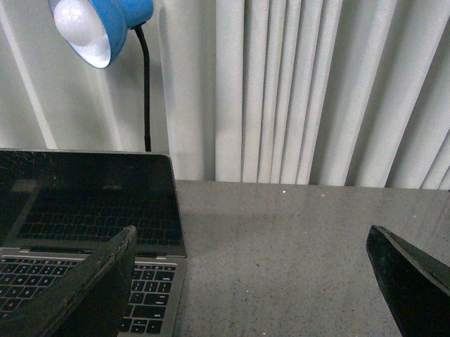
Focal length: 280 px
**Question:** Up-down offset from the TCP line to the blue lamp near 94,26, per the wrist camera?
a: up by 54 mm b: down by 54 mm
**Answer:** a: up by 54 mm

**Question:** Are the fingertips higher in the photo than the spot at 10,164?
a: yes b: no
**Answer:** b: no

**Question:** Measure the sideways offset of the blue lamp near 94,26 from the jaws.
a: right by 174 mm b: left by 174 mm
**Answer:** b: left by 174 mm

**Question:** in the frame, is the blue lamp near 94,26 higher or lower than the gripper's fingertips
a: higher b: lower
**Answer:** a: higher

